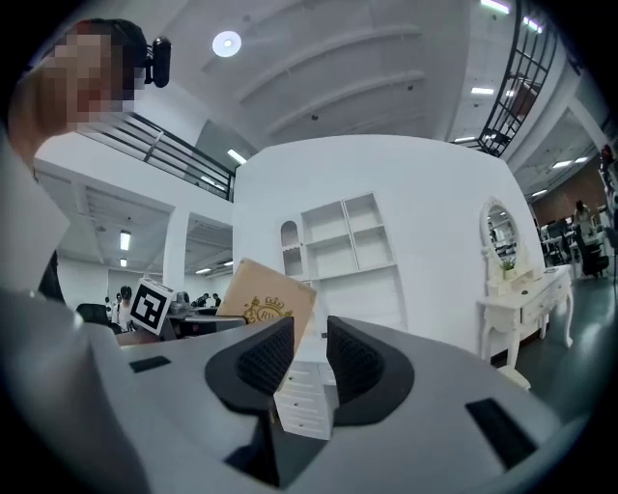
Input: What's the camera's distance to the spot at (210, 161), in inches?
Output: Maybe 89.7 inches.
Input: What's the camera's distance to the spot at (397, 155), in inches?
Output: Maybe 53.6 inches.
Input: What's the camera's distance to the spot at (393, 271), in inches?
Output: Maybe 47.1 inches.
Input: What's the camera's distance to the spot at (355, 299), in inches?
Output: Maybe 51.8 inches.
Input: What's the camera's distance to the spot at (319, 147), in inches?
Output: Maybe 72.3 inches.
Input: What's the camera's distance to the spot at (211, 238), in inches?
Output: Maybe 106.8 inches.
